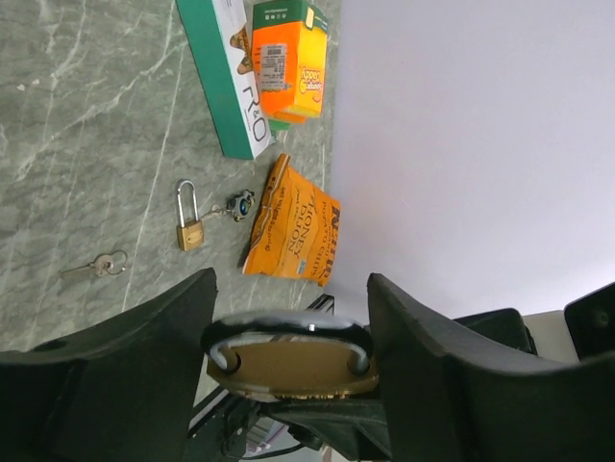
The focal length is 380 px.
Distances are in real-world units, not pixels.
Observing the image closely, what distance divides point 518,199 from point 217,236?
0.51m

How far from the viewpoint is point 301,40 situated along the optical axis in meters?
0.42

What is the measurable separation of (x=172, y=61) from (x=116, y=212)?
0.15 metres

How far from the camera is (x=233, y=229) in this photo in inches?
19.00

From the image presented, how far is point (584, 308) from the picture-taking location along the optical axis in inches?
7.20

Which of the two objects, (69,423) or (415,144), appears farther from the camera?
(415,144)

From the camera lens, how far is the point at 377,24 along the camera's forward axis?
2.206ft

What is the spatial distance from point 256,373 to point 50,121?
0.796 ft

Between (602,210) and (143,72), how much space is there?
668mm

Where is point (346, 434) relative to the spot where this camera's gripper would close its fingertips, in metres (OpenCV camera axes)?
(0.027, 0.087, 0.045)

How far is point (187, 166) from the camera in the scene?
392 mm

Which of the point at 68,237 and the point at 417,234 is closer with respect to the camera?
the point at 68,237

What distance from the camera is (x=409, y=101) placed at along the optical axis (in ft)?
2.22

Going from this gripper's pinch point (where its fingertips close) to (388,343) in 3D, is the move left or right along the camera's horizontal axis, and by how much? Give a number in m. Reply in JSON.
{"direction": "right", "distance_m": 0.031}

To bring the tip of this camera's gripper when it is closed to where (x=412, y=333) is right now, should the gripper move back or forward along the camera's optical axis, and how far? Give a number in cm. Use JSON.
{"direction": "back", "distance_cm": 6.1}

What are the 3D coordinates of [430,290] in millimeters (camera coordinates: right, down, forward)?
(247, 112, 743)

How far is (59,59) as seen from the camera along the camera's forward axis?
0.864 feet

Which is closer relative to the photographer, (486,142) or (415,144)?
(486,142)

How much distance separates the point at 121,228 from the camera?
33.3 centimetres

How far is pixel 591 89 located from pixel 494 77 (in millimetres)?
136

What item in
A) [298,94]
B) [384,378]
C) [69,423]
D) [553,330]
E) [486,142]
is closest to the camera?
[69,423]

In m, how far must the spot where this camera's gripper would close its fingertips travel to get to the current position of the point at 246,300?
0.40

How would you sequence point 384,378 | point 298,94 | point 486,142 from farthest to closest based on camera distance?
point 486,142 → point 298,94 → point 384,378

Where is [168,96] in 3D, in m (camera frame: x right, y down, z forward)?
(-0.130, -0.129, 0.354)

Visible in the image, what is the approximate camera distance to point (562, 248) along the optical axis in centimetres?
62.1

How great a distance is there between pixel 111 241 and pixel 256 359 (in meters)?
0.24

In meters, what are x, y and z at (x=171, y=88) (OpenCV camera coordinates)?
(-0.128, -0.138, 0.356)
